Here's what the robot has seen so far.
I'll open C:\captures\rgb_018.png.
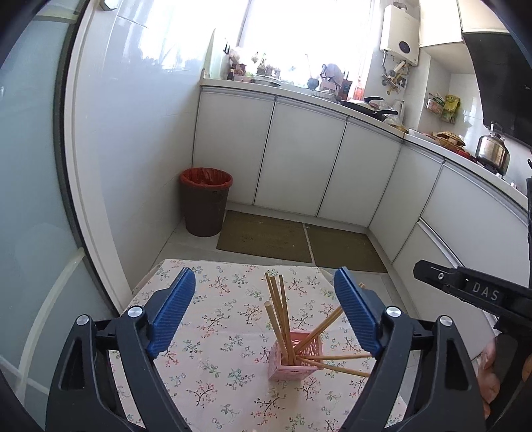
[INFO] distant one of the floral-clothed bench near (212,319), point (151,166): Point (151,166)
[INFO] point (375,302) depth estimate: 3.4 inches
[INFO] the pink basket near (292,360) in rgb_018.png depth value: 11.4 inches
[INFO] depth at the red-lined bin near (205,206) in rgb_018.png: 35.9 inches
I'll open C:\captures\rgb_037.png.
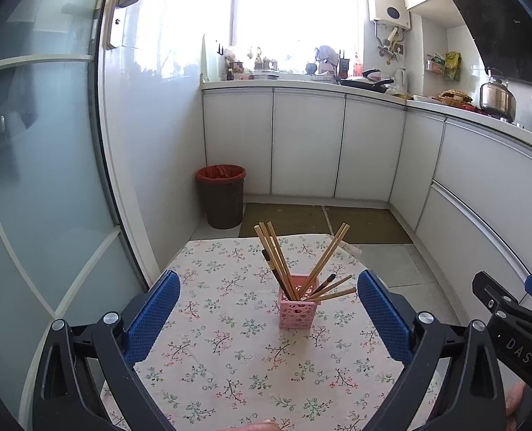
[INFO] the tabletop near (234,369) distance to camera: 12.8 inches
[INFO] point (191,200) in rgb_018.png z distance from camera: 35.3 inches
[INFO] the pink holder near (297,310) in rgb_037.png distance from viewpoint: 14.7 inches
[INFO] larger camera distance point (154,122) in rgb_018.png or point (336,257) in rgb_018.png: Point (336,257) in rgb_018.png
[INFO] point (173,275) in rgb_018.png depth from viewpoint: 18.3 inches
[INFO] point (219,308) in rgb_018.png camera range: 16.4 inches
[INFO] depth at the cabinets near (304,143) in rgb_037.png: 45.5 inches
